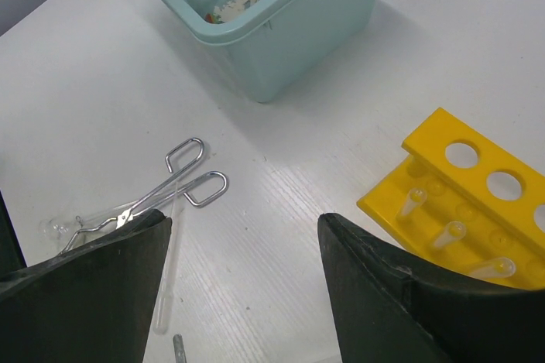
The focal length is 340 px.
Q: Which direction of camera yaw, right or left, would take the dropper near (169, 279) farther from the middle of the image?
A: right
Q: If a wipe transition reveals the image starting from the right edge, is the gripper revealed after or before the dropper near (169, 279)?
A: before
